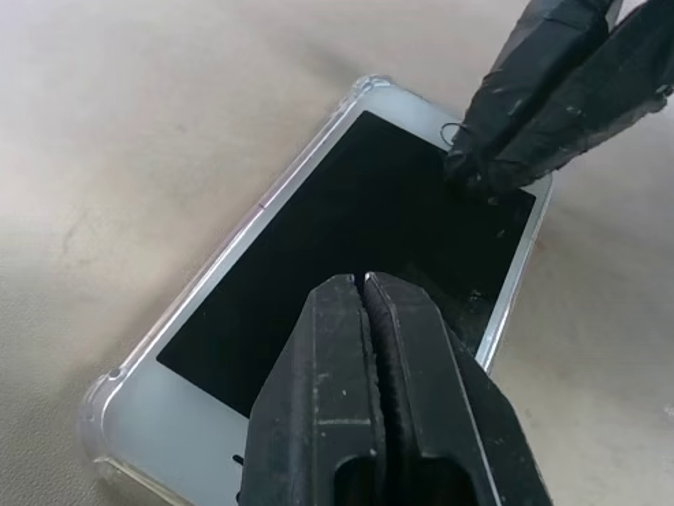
Say the depth of pixel [250, 439].
approximately 6.0 centimeters
Say the depth of pixel [141, 0].
approximately 16.2 centimeters
Camera-to-pixel [174, 144] range?
approximately 13.6 centimeters
What's farther from the viewpoint: pixel [395, 14] or pixel [194, 127]?
pixel [395, 14]
